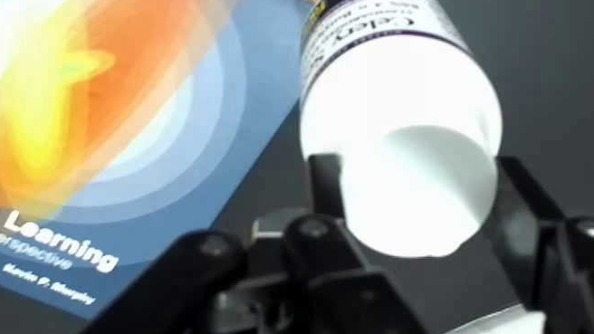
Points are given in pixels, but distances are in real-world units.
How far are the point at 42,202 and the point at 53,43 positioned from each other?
0.308 ft

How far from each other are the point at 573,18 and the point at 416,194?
282mm

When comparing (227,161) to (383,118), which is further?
(227,161)

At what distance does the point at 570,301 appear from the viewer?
0.112 meters

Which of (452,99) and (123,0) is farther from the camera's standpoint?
(123,0)

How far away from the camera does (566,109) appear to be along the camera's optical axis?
419mm

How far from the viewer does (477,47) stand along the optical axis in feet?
1.282

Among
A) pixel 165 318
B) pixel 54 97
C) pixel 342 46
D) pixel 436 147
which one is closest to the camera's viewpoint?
pixel 165 318

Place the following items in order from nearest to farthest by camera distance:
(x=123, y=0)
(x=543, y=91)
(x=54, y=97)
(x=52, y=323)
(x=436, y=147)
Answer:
(x=436, y=147)
(x=123, y=0)
(x=54, y=97)
(x=543, y=91)
(x=52, y=323)

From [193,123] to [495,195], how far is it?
0.218 meters

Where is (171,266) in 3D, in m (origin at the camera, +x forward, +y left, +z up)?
(0.113, 0.021, -0.017)

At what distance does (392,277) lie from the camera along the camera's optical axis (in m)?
0.482

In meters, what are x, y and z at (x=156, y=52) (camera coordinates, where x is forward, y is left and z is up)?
(0.328, 0.070, 0.057)

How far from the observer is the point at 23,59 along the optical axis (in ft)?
1.061

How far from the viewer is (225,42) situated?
1.077 feet

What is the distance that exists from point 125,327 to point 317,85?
0.093 metres

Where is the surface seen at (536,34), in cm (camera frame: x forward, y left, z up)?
(39.0, -14.2, 7.9)

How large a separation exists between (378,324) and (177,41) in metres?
0.258

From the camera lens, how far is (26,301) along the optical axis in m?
0.459

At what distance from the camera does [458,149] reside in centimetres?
15.4

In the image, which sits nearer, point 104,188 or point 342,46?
point 342,46

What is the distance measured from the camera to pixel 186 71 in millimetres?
335

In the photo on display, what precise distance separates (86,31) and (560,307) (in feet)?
0.863
